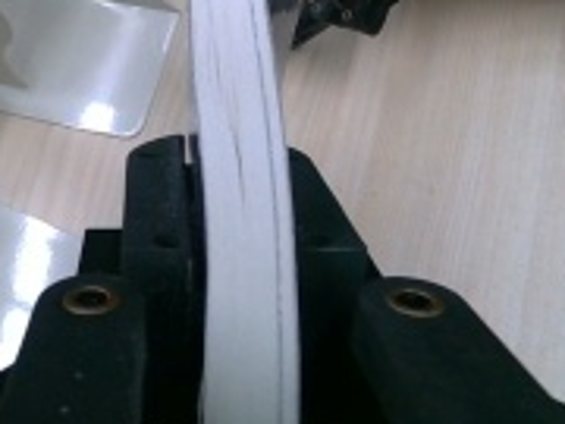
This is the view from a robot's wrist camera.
The point at (544, 381): how much farther than the point at (120, 406) in cm? Leave out the unit. 27.6
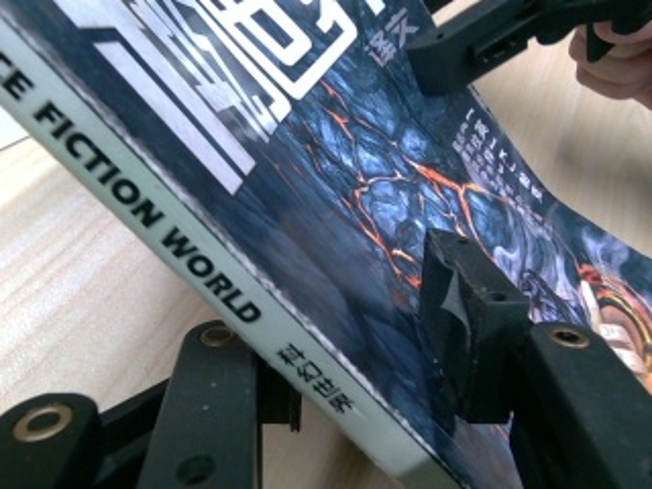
The point at (492, 39): how much farther than the point at (210, 86) in cm? Leave out the unit. 7.5
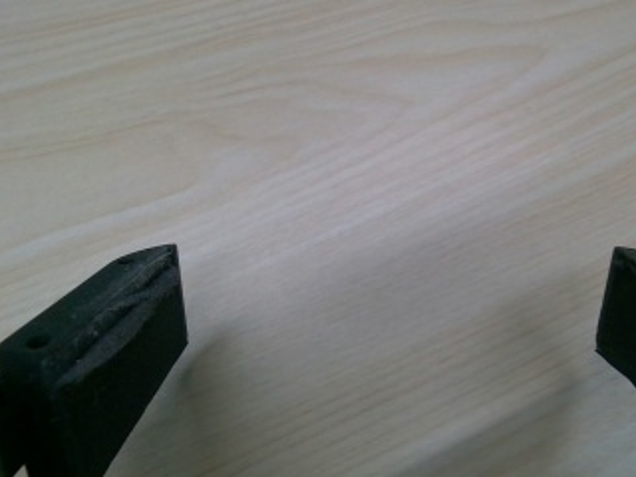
The point at (291, 84): how much farther than the point at (485, 195) in cm? Leave out the unit. 2.4
